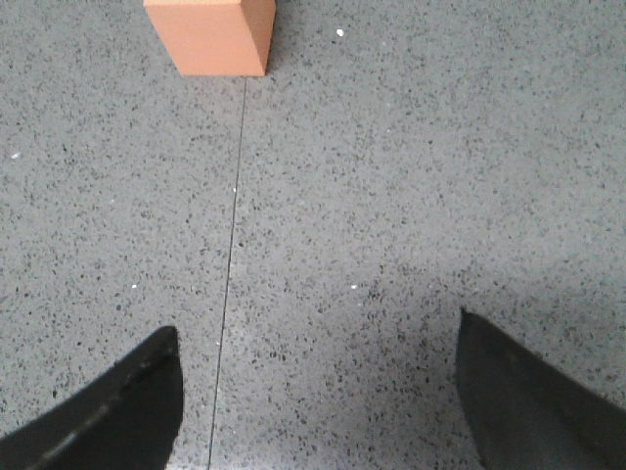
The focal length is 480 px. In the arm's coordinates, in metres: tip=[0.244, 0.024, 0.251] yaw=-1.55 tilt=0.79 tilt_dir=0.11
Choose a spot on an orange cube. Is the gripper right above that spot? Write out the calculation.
Orange cube: pixel (207, 33)
Going straight down, the gripper lands at: (348, 402)
Offset right in the picture ≈ -0.075 m
Offset up in the picture ≈ 0.215 m
Picture right, in the arm's axes = (cos(yaw), sin(yaw)) = (cos(-1.55), sin(-1.55)) = (0.021, -1.000)
Picture up, in the arm's axes = (-sin(yaw), cos(yaw)) = (1.000, 0.021)
Move = offset right · picture right + offset up · picture up = -0.075 · (0.021, -1.000) + 0.215 · (1.000, 0.021) = (0.213, 0.080) m
Goal = tip + move = (0.244, 0.024) + (0.213, 0.080) = (0.457, 0.104) m
Distance to move = √(0.213² + 0.080²) = 0.228 m
Lined up (within 0.02 m)? 0.228 ≥ 0.02, so no
